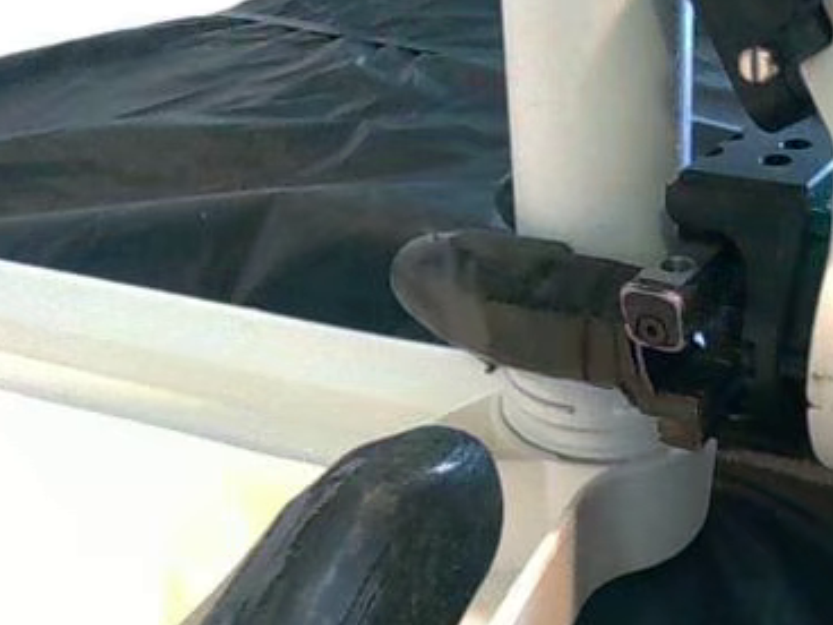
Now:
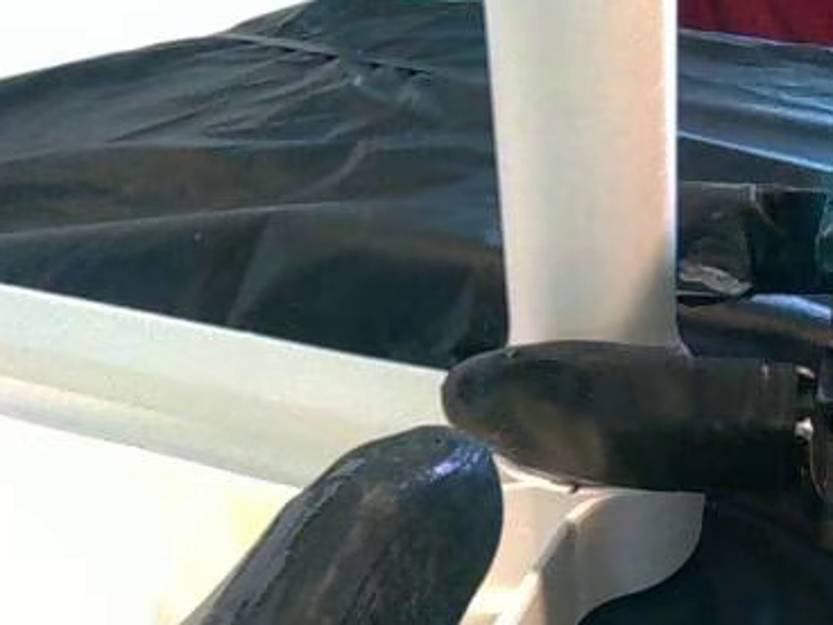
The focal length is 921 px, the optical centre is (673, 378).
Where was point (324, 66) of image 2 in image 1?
[327, 46]
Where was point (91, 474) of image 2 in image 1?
[103, 451]
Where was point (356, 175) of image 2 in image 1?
[361, 156]
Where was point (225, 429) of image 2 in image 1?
[236, 407]
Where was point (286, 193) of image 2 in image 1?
[291, 173]
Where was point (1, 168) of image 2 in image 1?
[5, 146]
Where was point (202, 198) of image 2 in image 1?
[207, 177]
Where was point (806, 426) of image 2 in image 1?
moved
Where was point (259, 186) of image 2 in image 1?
[264, 166]
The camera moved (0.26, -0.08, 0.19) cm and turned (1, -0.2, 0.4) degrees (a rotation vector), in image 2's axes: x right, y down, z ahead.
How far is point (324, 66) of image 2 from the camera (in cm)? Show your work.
Match in image 1: (327, 46)
Lens distortion: small
Corrected for the turn = (327, 46) rotated by (-1, 0.2, -0.4) degrees = (331, 67)
Disparity in x = 331 - 324 = 7 px, too small to triangulate
Depth by eye ~ 57.3 cm
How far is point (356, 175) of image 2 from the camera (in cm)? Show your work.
Match in image 1: (361, 156)
Lens distortion: small
Corrected for the turn = (361, 156) rotated by (-1, 0.2, -0.4) degrees = (364, 175)
Disparity in x = 364 - 356 = 8 px, too small to triangulate
Depth by eye ~ 41.9 cm
